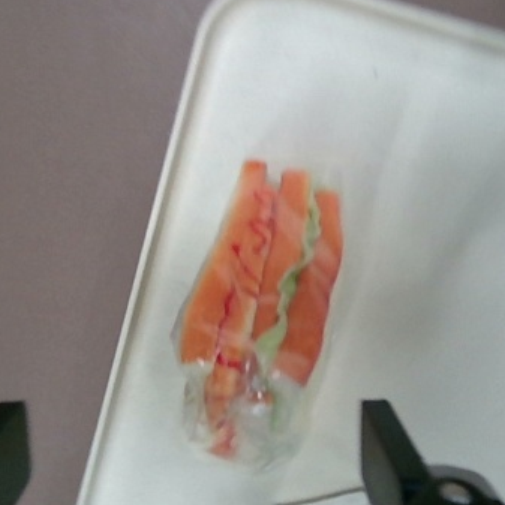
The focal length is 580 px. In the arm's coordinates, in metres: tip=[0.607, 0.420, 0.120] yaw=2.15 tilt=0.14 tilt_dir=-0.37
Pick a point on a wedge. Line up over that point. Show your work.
Wedge: at (265, 300)
Going straight down, the gripper lands at: (239, 285)
Offset right in the picture ≈ 0.011 m
Offset up in the picture ≈ -0.007 m
Picture right, in the arm's axes = (cos(yaw), sin(yaw)) = (cos(2.15), sin(2.15)) = (-0.547, 0.837)
Picture up, in the arm's axes = (-sin(yaw), cos(yaw)) = (-0.837, -0.547)
Move = offset right × picture right + offset up × picture up = 0.011 × (-0.547, 0.837) + (-0.007) × (-0.837, -0.547) = (0.000, 0.013) m
Target = tip + move = (0.607, 0.420) + (0.000, 0.013) = (0.607, 0.433) m
Length of the move = √(0.000² + 0.013²) = 0.013 m
Lined up before the move (within 0.02 m)? 0.013 < 0.02, so yes
